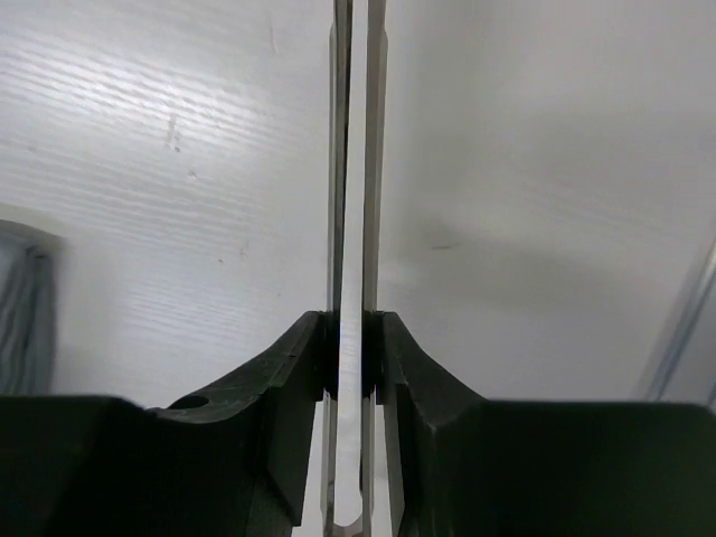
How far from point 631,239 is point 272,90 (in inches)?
6.46

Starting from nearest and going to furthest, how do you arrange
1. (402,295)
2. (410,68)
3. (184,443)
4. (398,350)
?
(184,443) < (398,350) < (410,68) < (402,295)

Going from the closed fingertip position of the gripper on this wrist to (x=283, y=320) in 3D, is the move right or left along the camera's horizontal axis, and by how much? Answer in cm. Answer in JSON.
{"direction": "left", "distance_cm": 3.2}

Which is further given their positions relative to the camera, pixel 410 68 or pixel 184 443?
pixel 410 68

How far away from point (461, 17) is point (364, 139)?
0.190 feet

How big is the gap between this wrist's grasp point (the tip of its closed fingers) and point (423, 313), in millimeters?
57

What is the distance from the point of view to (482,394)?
21.0 centimetres

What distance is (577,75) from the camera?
0.171m

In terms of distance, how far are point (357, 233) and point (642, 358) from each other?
149 millimetres

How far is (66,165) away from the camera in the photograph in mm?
176

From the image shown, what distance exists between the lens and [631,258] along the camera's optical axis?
0.633 ft

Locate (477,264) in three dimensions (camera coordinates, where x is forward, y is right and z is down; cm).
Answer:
(19.2, 4.8, 0.0)

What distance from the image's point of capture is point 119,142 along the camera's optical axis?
0.174m

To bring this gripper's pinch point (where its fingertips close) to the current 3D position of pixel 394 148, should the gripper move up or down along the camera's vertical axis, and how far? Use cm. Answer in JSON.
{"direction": "up", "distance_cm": 6.6}

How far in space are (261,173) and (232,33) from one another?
0.174 ft

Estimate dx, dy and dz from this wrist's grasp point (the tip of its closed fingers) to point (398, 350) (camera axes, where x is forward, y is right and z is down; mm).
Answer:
(-43, 13, 1)

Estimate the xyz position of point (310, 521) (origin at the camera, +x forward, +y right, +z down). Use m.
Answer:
(0.229, -0.030, 0.135)

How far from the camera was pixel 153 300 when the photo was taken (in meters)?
0.193

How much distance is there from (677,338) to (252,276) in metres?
0.200

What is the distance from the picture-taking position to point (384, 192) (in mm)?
182

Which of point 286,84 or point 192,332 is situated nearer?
point 286,84

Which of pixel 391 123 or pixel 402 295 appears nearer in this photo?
pixel 391 123

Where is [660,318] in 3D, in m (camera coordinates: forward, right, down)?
(0.202, 0.136, 0.025)

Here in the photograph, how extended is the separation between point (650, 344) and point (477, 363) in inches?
3.26

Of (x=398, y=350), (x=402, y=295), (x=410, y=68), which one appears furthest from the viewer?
(x=402, y=295)

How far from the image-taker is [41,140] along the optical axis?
0.567 ft

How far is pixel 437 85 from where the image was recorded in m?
0.171
